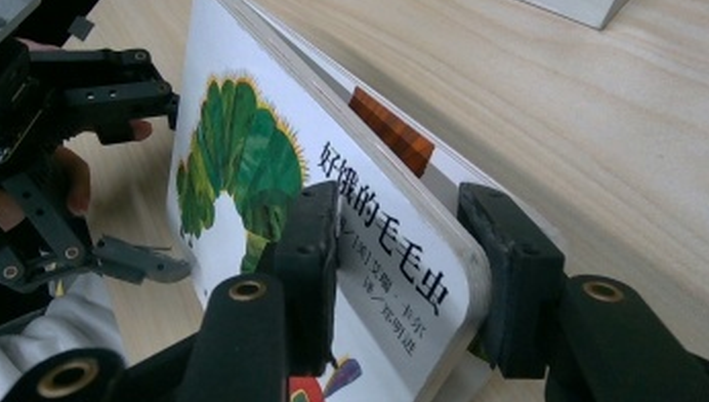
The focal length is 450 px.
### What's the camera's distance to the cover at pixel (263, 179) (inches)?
6.4 in

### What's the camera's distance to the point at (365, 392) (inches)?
4.1 in

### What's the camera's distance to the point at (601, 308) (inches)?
2.6 in

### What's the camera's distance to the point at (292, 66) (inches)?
5.9 in

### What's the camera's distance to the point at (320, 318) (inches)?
3.0 in

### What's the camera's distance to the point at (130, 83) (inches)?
9.3 in

